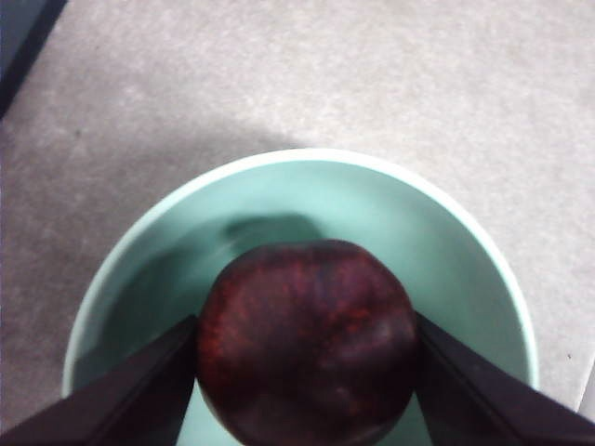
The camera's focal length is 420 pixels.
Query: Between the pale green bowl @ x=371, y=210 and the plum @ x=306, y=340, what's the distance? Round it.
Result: 6 cm
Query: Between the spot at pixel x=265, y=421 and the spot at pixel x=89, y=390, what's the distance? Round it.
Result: 4 cm
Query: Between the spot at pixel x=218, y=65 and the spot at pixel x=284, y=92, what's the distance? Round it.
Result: 3 cm
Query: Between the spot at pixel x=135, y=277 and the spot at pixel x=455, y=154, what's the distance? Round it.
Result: 13 cm
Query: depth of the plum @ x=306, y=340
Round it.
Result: 9 cm
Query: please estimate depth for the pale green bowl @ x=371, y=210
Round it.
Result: 14 cm
